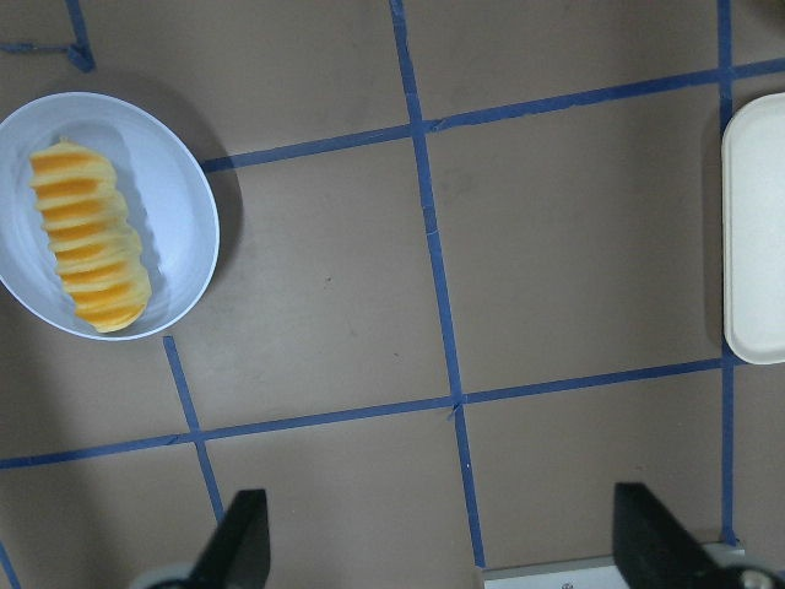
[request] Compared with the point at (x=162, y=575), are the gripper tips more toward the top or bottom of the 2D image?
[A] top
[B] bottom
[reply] A
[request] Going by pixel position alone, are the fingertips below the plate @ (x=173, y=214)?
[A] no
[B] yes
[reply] B
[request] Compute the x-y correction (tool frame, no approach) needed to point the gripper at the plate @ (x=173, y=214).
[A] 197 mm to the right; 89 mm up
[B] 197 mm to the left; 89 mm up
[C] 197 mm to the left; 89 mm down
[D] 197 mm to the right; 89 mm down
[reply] B
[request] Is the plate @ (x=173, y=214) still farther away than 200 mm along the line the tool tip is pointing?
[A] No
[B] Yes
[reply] B
